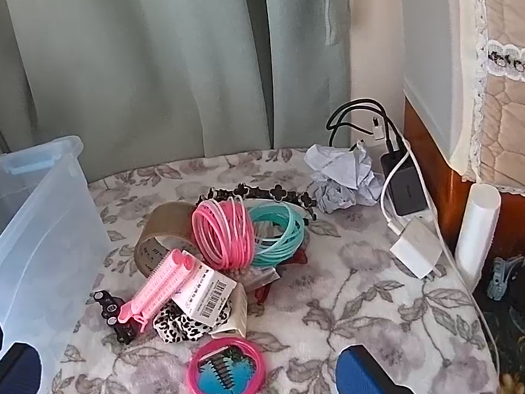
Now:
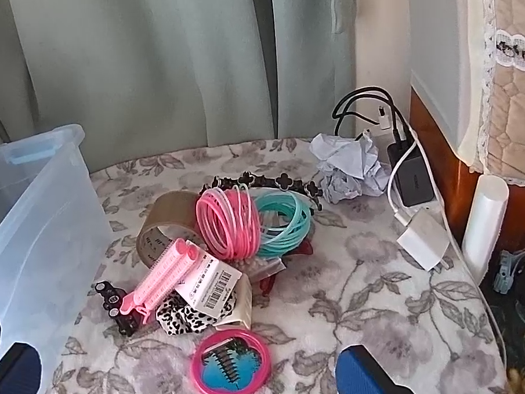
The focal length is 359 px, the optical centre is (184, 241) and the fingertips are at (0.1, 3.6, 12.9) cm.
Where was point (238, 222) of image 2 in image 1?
[233, 233]
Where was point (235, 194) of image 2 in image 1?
[230, 205]
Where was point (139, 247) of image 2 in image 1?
[136, 257]
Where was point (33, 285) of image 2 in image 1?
[34, 290]
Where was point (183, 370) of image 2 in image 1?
[179, 377]
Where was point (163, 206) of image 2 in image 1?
[160, 217]
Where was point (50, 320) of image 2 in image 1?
[49, 326]
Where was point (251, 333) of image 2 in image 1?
[246, 341]
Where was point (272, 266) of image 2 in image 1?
[267, 275]
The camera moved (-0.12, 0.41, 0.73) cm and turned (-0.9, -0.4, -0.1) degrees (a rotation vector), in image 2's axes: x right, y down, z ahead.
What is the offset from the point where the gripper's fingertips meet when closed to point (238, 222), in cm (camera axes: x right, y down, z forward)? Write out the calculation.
Same point in image 1: (233, 233)
Lens distortion: small
With the camera's turn undone = (233, 233) rotated by (0.9, 0.4, 0.1) degrees = (236, 227)
Disparity in y = 227 − 222 = 5 px, too small to triangulate
Depth by eye ≈ 29.3 cm
Right of the camera = (x − centre x) × depth / focal length = (238 − 184) × 29.3 / 359 = 4.4 cm
Down from the camera = (y − centre y) × depth / focal length = (222 − 241) × 29.3 / 359 = -1.6 cm
Offset = (right, down, depth) − fingertips = (4.4, -1.6, 29.3) − (0.1, 3.6, 12.9) = (4.3, -5.2, 16.4) cm
Would closing now pinch that exact spot? no
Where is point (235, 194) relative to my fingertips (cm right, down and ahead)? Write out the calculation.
Same point in image 1: (230, 205)
Lens distortion: small
With the camera's turn undone = (230, 205) rotated by (0.9, 0.4, 0.1) degrees = (233, 199)
Disparity in y = 199 − 194 = 5 px, too small to triangulate
Depth by eye ≈ 29.9 cm
Right of the camera = (x − centre x) × depth / focal length = (235 − 184) × 29.9 / 359 = 4.2 cm
Down from the camera = (y − centre y) × depth / focal length = (194 − 241) × 29.9 / 359 = -3.9 cm
Offset = (right, down, depth) − fingertips = (4.2, -3.9, 29.9) − (0.1, 3.6, 12.9) = (4.1, -7.5, 17.0) cm
Would closing now pinch that exact spot? no
